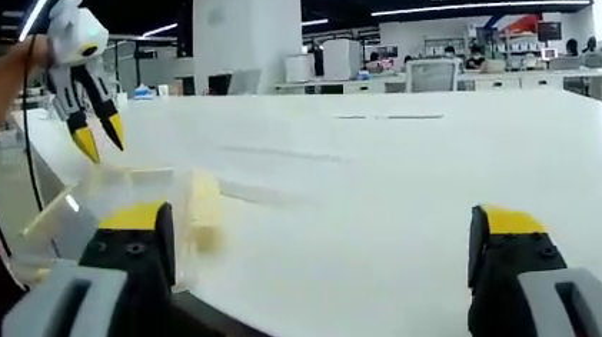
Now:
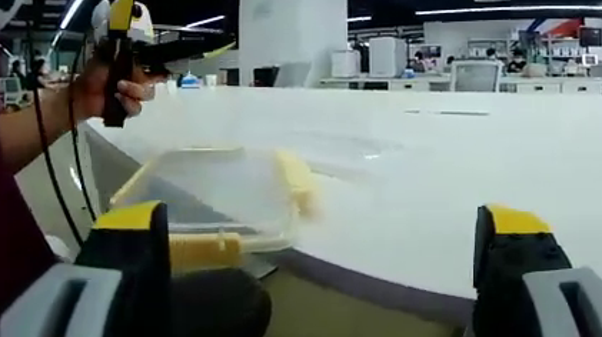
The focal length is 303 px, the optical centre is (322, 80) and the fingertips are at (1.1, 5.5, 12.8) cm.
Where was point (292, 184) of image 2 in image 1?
[192, 217]
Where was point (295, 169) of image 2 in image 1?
[201, 197]
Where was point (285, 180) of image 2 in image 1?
[187, 211]
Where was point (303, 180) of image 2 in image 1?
[208, 211]
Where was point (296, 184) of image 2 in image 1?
[196, 217]
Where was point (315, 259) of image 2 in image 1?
[208, 306]
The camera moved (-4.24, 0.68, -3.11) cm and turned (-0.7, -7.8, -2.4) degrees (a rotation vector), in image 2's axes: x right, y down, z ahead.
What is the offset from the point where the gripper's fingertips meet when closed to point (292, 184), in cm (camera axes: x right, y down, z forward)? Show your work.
In image 1: (192, 217)
Lens distortion: too large to triangulate
Depth ≈ 21.8 cm
Right of the camera ≈ -2.3 cm
Down from the camera ≈ 7.9 cm
Offset = (right, down, depth) - fingertips = (-2.3, 7.9, 21.8) - (1.1, 5.5, 12.8) = (-3.4, 2.4, 9.0) cm
Would the fingertips close on that exact spot? no
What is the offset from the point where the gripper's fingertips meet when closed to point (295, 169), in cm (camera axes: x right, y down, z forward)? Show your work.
In image 1: (201, 197)
Lens distortion: too large to triangulate
Depth ≈ 25.9 cm
Right of the camera ≈ -2.4 cm
Down from the camera ≈ 7.9 cm
Offset = (right, down, depth) - fingertips = (-2.4, 7.9, 25.9) - (1.1, 5.5, 12.8) = (-3.5, 2.4, 13.1) cm
Would the fingertips close on that exact spot? no
